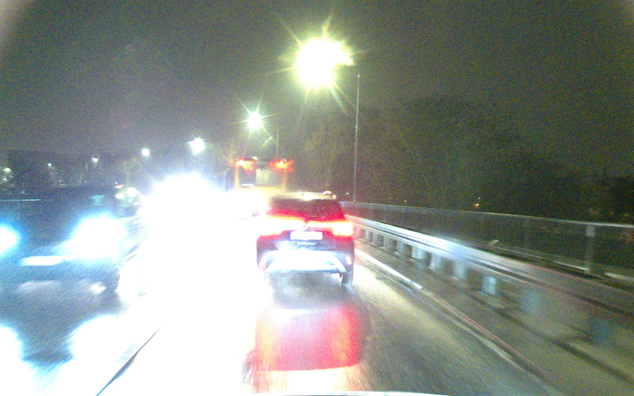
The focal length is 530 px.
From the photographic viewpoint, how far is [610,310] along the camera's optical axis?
186 inches

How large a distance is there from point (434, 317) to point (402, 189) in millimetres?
25872

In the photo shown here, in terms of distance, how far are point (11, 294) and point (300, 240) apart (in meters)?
4.50

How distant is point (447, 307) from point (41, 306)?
19.1ft

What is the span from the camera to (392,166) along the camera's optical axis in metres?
33.5

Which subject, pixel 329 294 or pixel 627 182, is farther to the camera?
pixel 627 182

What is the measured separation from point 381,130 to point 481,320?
118 ft

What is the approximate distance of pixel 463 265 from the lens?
9138 mm

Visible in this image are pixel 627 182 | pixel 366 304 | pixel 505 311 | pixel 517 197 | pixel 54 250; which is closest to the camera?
pixel 505 311

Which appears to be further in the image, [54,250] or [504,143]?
[504,143]

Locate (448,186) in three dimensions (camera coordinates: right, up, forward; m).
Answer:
(8.09, 0.49, 34.03)

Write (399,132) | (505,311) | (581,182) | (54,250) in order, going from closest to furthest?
(505,311) < (54,250) < (399,132) < (581,182)

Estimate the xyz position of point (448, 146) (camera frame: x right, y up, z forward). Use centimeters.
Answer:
(737, 271, 3117)

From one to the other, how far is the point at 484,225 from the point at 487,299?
7734 millimetres

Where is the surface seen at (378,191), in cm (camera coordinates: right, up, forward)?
(321, 19, 3032)

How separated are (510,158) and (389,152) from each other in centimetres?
913

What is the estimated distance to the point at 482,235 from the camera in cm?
1493

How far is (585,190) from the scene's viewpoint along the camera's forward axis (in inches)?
1458

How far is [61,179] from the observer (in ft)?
28.0

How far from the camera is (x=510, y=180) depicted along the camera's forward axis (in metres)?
30.4

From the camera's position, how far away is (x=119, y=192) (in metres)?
10.2

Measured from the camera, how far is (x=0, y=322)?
6.46 metres
